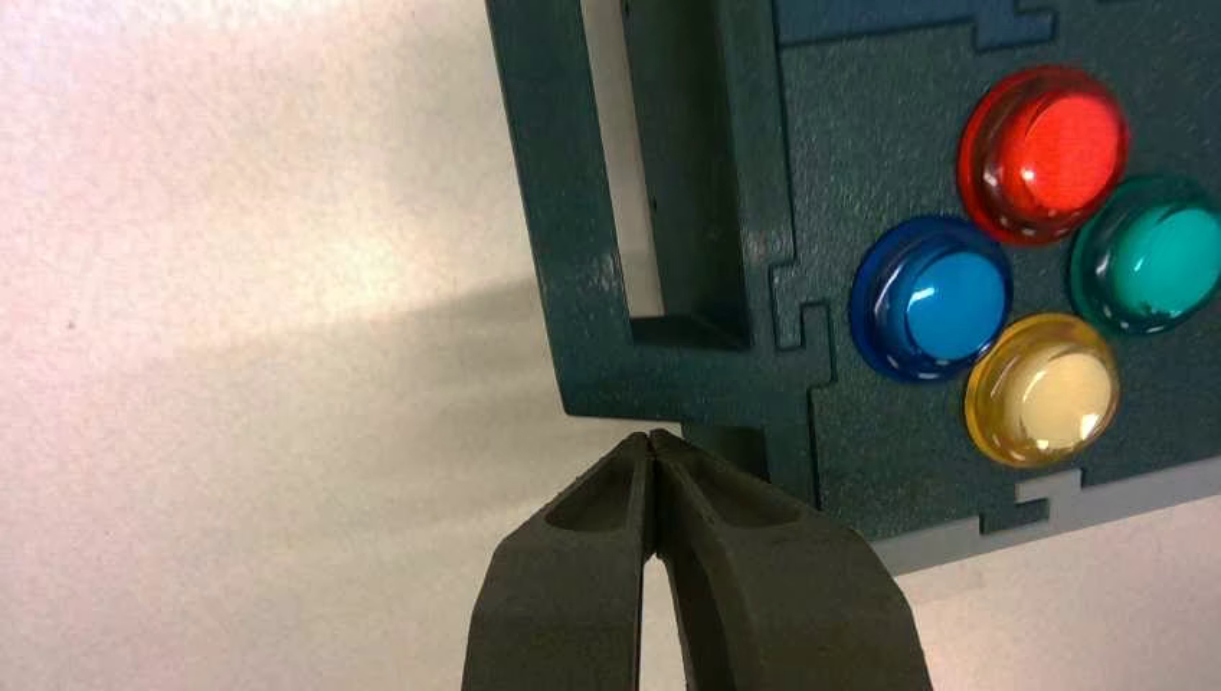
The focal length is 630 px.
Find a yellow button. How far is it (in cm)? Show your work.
Position in the image: (1040, 406)
Opposite edges: (968, 426), (1111, 354)
Apparent size = √((1111 − 968)² + (426 − 354)²) = 160 px
Physical size ≈ 3.1 cm
Distance = focal length × physical size ÷ apparent size = 630 × 3.1 ÷ 160 = 12.2 cm
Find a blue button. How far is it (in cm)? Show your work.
Position in the image: (935, 281)
Opposite edges: (931, 218), (931, 380)
Apparent size = 380 − 218 = 162 px
Physical size ≈ 3.2 cm
Distance = focal length × physical size ÷ apparent size = 630 × 3.2 ÷ 162 = 12.4 cm
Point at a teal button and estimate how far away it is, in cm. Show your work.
Position in the image: (1146, 251)
Opposite edges: (1145, 179), (1145, 333)
Apparent size = 333 − 179 = 154 px
Physical size ≈ 3.1 cm
Distance = focal length × physical size ÷ apparent size = 630 × 3.1 ÷ 154 = 12.7 cm
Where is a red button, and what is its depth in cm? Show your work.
Position in the image: (1044, 137)
Opposite edges: (977, 110), (1103, 200)
Apparent size = √((1103 − 977)² + (200 − 110)²) = 155 px
Physical size ≈ 3.0 cm
Distance = focal length × physical size ÷ apparent size = 630 × 3.0 ÷ 155 = 12.2 cm
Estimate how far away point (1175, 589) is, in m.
0.267
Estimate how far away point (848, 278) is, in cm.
12.0
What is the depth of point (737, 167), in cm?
11.3
